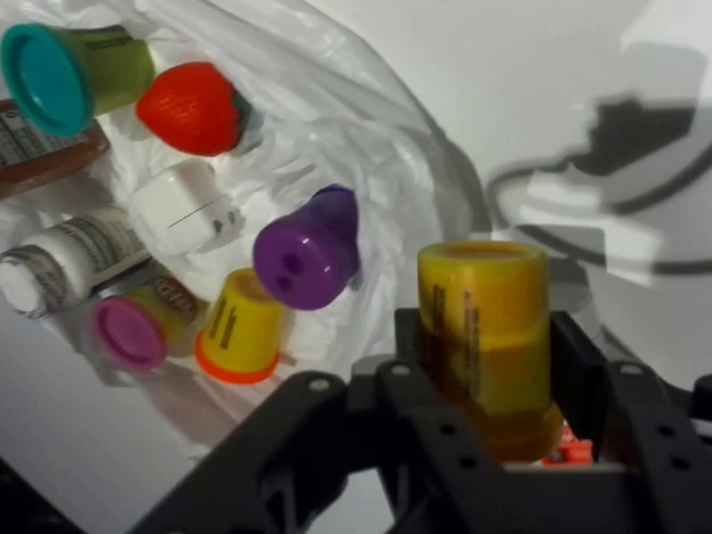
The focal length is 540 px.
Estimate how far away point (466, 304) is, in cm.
14.6
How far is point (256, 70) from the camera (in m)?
0.227
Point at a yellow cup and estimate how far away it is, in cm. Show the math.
Position in the image: (239, 338)
Opposite edges: (212, 313), (279, 346)
Apparent span = √((279 - 212)² + (346 - 313)²) = 75 px
Physical span ≈ 4.4 cm
Distance = focal length × physical span / apparent span = 540 × 4.4 / 75 = 31.7 cm
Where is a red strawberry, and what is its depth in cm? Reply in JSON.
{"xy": [186, 110], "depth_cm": 25.2}
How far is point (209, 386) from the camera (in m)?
0.359
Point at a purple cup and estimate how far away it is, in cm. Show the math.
Position in the image: (305, 245)
Opposite edges: (291, 214), (342, 290)
Apparent span = √((342 - 291)² + (290 - 214)²) = 92 px
Physical span ≈ 4.1 cm
Distance = focal length × physical span / apparent span = 540 × 4.1 / 92 = 24.1 cm
